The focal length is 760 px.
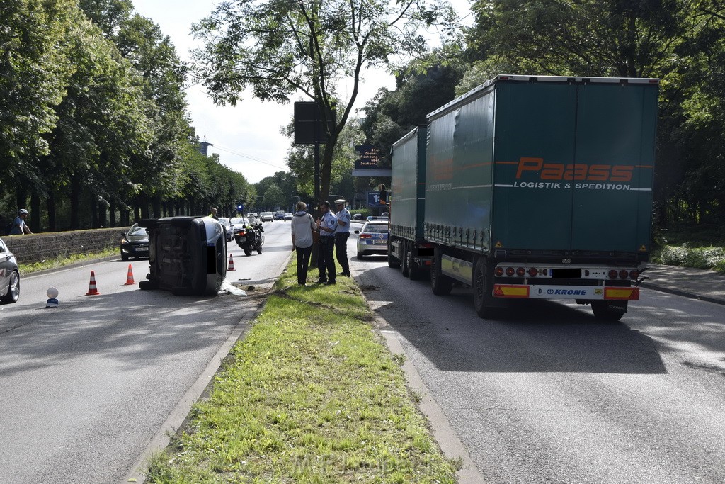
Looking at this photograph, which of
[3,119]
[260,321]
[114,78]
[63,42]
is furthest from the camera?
[114,78]

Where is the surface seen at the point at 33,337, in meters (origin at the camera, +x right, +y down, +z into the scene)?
(-4.40, 1.28, 10.11)

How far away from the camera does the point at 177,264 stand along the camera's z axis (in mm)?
15312

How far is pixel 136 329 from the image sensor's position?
1080cm

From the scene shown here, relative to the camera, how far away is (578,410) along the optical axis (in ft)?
20.9

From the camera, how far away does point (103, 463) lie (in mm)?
4863

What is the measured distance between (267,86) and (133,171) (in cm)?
2693

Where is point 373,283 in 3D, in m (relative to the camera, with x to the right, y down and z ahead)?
(0.26, 1.00, 18.11)

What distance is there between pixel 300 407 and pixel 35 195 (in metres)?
33.0

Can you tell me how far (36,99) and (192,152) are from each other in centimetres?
3660

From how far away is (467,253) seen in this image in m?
13.1

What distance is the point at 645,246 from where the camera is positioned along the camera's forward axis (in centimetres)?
1115

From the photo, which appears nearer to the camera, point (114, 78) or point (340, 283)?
point (340, 283)

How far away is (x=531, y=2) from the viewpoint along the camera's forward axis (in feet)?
86.9

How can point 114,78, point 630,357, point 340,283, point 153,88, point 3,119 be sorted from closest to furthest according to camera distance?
1. point 630,357
2. point 340,283
3. point 3,119
4. point 114,78
5. point 153,88

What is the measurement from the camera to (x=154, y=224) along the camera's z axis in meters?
15.7

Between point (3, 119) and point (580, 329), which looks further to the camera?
point (3, 119)

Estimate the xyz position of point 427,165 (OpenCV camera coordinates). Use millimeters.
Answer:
(1447, -1707, 16891)

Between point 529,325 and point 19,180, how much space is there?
2916 cm

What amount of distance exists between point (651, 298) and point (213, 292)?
9.22 meters

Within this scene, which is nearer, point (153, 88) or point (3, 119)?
point (3, 119)

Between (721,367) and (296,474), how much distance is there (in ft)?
19.8

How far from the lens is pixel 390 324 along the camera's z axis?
11461mm
